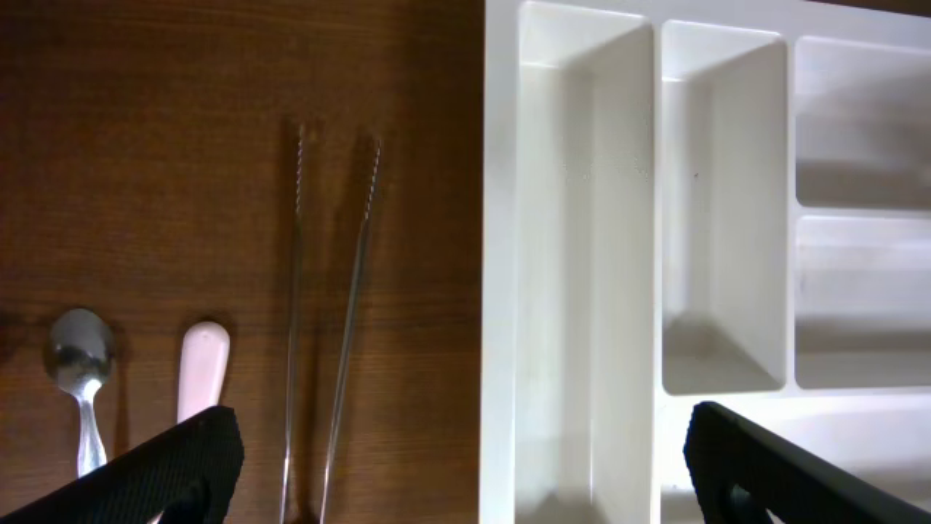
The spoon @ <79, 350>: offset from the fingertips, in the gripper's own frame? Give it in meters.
0.191 to the left, 0.067 down and 0.117 forward

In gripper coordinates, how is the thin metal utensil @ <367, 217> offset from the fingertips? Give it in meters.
0.054 to the left, 0.020 down and 0.175 forward

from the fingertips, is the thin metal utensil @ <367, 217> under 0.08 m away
No.

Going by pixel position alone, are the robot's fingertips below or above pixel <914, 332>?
Below.

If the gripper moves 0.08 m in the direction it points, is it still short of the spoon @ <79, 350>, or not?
Yes.

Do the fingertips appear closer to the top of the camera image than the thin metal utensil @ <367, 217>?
No.

